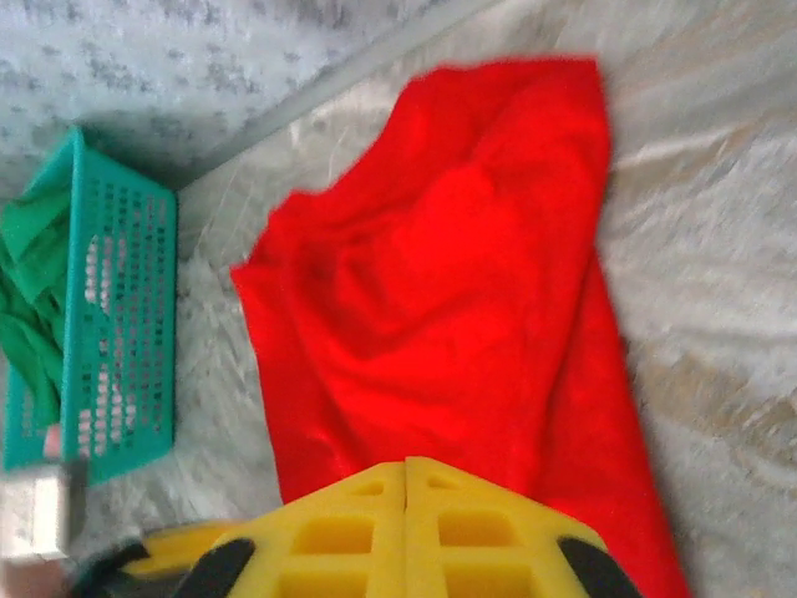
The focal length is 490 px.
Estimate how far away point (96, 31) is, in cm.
33.2
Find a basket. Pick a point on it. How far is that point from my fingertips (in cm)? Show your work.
Where the fingertips would meet: pixel (405, 483), depth ≈ 9.3 cm
Basket: pixel (117, 393), depth ≈ 44.5 cm
Ahead = object depth - fingertip depth = 44.5 - 9.3 = 35.2 cm
Right of the fingertips ≈ -26.2 cm
Down from the fingertips ≈ 5.1 cm
Distance = √(ahead² + right² + down²) = √(35.2² + (-26.2)² + 5.1²) = 44.2 cm
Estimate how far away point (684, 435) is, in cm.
18.7
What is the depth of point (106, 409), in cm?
43.3
